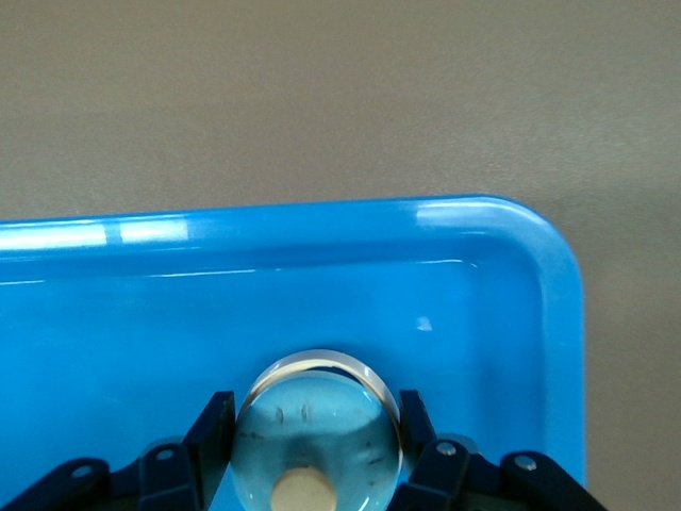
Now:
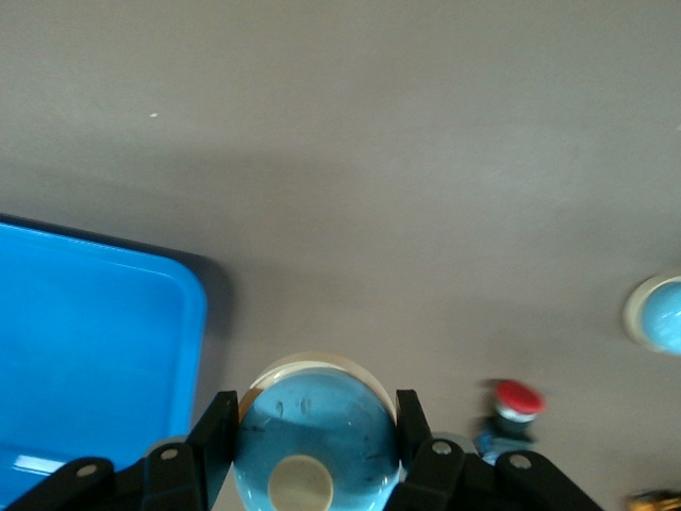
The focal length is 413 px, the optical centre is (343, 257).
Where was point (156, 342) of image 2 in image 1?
[444, 403]
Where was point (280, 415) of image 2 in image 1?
moved
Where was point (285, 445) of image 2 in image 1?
moved
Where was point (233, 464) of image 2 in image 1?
on the gripper
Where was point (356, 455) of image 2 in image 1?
moved
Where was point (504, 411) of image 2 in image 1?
out of view
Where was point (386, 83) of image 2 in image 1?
out of view
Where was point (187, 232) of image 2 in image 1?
[463, 160]
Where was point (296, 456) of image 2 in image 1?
moved
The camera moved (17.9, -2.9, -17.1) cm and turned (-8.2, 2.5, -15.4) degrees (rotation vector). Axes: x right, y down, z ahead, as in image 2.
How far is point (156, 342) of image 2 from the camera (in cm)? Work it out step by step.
In image 1: (444, 403)
Lens distortion: small
Corrected for the turn = (444, 403) rotated by (8.2, -2.5, 15.4) degrees = (389, 357)
Shift in x = 389 - 156 = 233 px
Pixels from centre = 389 - 343 = 46 px
Depth = (focal length × move right - pixels from centre × move ahead) / shift = (413 × 17.9 - 46 × (-17.1)) / 233 = (7392.7 - (-786.6)) / 233 = 8179.3 / 233 = 35.1 cm
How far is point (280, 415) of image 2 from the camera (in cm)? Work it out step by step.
In image 1: it moved, so can't triangulate
Estimated depth ≈ 12.9 cm
